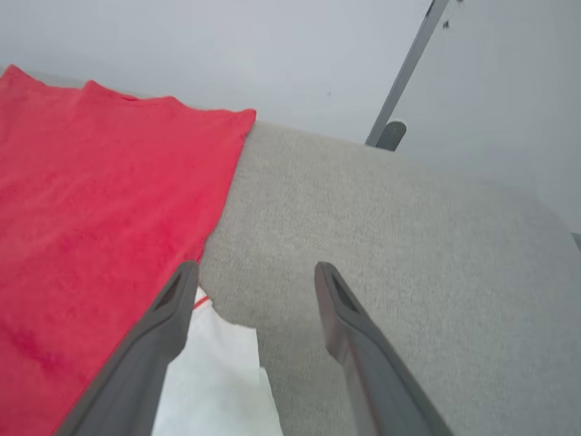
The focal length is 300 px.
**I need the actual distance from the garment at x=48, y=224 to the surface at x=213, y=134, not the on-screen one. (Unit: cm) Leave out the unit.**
20.7

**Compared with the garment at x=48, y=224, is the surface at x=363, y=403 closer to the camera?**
Yes.

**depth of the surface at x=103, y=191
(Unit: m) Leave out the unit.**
0.281

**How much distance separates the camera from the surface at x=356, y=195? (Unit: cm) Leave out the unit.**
34.5

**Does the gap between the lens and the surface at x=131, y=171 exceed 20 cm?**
Yes.

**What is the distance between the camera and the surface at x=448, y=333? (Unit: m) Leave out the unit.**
0.270

